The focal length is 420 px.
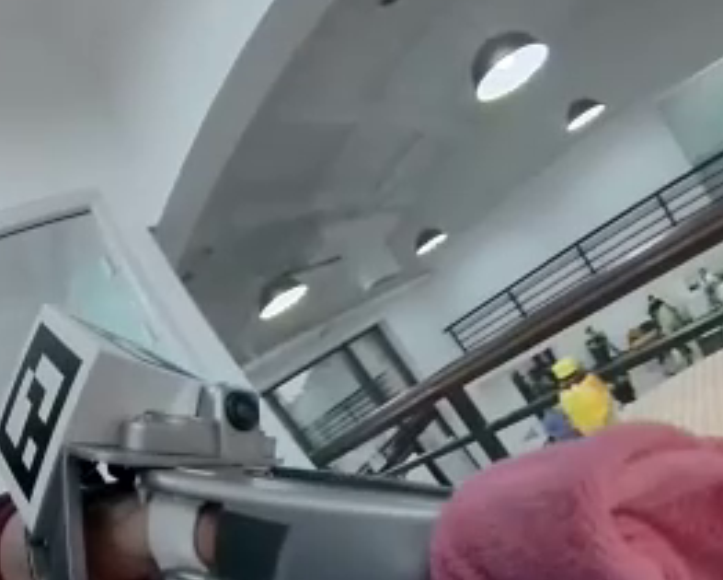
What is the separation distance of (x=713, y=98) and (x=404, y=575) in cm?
756.3

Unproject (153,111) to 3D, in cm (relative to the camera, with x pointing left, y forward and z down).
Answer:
(93.8, 187.3, -79.8)

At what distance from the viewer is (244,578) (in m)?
0.110

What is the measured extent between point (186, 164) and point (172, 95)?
0.301 meters

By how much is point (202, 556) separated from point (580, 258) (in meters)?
7.002

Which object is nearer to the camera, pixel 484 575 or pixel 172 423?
pixel 484 575

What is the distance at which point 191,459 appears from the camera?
0.150m

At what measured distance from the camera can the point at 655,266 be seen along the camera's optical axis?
824mm

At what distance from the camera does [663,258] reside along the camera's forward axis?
2.645 feet

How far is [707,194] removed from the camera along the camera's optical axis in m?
4.993

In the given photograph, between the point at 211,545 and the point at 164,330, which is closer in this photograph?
the point at 211,545

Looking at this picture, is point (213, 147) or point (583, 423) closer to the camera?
point (583, 423)

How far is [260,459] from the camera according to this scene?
0.184m

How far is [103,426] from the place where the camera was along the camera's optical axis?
0.133 m

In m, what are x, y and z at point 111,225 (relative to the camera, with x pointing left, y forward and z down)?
(1.095, 1.850, -0.310)

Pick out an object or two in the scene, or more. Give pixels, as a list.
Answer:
- cloth (641, 531)

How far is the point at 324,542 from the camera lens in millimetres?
108

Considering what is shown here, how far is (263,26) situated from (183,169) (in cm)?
67.3
